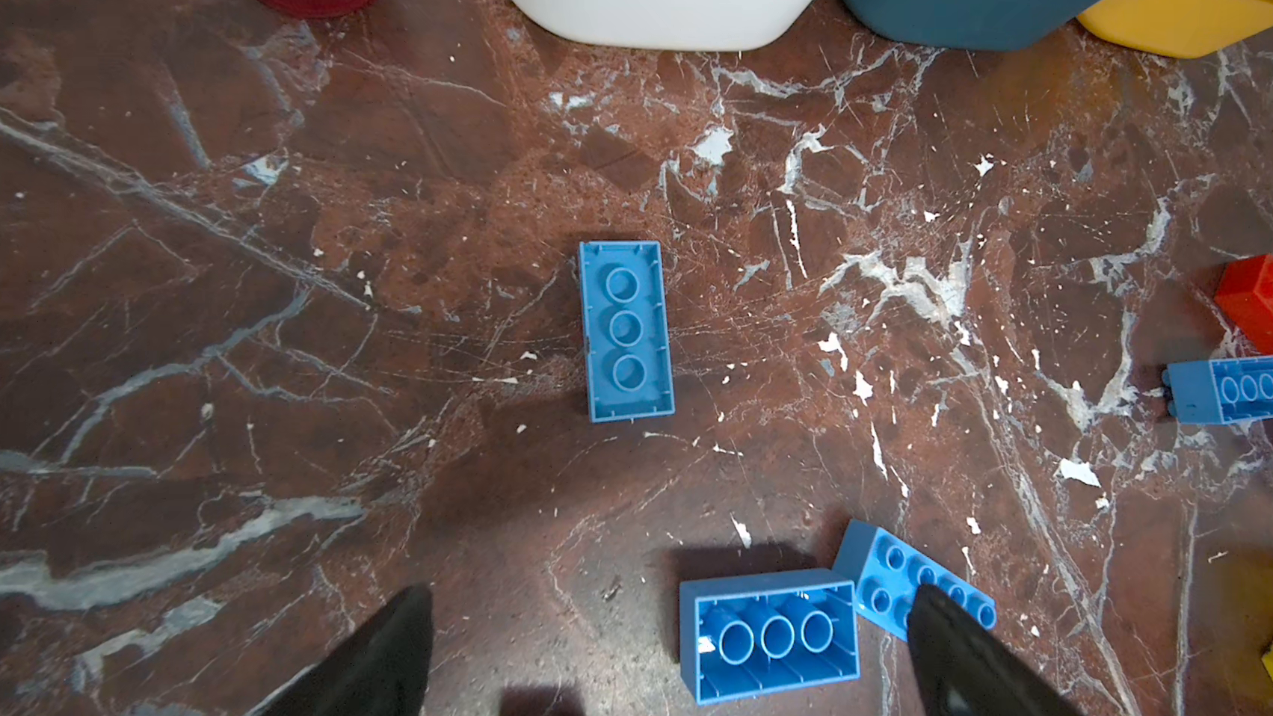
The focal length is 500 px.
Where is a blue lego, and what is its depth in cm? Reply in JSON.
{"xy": [623, 293], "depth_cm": 19.8}
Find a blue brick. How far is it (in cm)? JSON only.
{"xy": [888, 570], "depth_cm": 19.8}
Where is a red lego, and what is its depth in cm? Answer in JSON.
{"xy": [1256, 274], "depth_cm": 29.8}
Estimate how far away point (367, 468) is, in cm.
17.3
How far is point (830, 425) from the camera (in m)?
0.22
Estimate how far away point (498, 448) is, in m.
0.18
